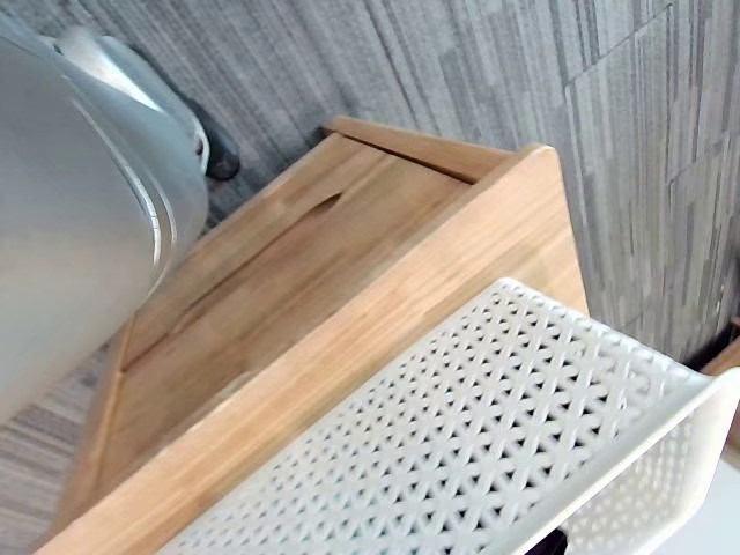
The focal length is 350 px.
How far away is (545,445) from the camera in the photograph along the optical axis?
15.8 centimetres

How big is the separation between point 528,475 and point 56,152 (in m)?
0.27

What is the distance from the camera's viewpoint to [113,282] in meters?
0.18

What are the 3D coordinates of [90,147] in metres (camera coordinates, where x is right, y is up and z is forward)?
(-0.140, 0.068, 0.170)

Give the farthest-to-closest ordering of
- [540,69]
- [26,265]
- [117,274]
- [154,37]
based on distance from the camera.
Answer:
1. [540,69]
2. [154,37]
3. [117,274]
4. [26,265]

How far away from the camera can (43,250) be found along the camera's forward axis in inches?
5.34

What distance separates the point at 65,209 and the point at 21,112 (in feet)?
0.13

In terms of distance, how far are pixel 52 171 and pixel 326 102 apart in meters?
0.60

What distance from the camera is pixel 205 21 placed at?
1.775 feet

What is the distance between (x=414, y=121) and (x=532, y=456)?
2.354ft

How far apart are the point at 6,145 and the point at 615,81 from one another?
1.16 m

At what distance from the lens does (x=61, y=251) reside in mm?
144

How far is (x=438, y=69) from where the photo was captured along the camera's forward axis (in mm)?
714

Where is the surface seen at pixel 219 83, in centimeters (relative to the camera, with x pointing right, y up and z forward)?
(-26.4, 33.6, 58.0)

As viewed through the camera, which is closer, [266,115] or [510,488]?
[510,488]

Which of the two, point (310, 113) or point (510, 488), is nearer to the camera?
point (510, 488)

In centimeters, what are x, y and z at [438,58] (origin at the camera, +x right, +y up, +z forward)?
(11.9, 46.0, 70.5)

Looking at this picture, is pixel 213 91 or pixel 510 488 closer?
pixel 510 488

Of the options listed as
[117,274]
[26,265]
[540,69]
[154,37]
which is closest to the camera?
[26,265]

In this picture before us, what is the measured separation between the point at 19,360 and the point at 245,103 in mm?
588

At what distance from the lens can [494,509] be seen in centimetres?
19.4

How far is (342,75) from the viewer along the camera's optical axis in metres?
0.65

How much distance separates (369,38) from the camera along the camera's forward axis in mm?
641
